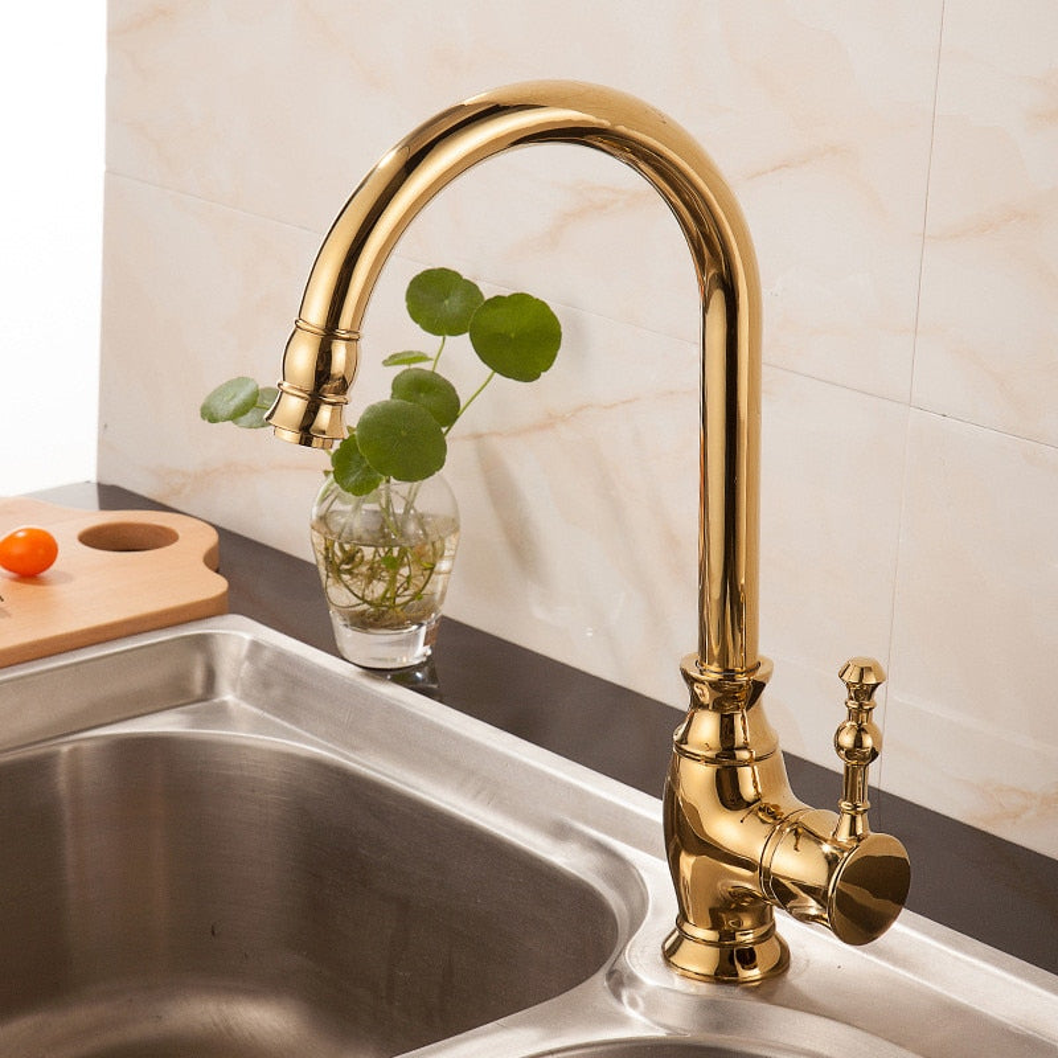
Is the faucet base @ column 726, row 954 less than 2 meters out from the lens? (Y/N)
Y
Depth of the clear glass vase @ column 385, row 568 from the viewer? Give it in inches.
about 53.9 inches
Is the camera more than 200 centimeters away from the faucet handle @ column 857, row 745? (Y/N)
N
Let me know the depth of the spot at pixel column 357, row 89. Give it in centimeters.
about 147.3 centimeters
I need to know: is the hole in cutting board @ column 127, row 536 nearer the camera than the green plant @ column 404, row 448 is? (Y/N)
N
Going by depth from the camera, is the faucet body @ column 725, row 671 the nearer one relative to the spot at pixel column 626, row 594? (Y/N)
Y
